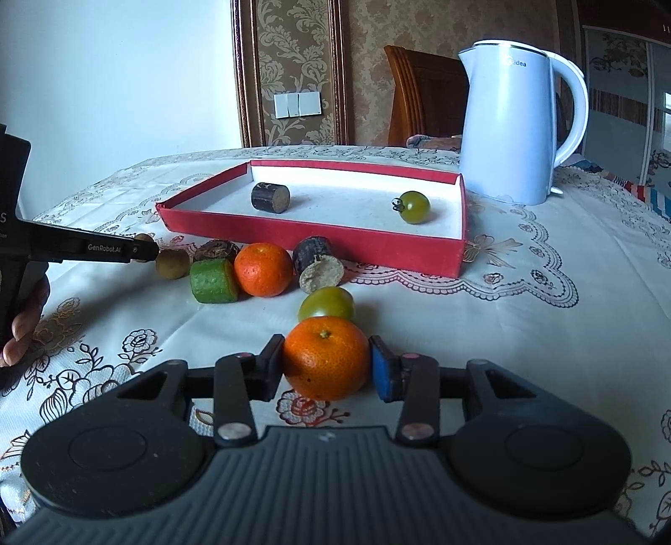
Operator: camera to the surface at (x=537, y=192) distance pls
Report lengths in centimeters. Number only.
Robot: 36.5
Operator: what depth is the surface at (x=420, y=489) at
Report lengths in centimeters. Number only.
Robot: 4.0
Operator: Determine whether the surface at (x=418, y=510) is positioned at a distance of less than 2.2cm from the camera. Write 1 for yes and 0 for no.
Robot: 0
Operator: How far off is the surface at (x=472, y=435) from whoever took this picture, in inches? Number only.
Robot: 2.0
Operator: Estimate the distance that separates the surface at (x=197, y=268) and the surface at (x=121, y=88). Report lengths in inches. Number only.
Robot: 41.6
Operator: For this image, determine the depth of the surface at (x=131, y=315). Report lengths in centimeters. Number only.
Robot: 20.4
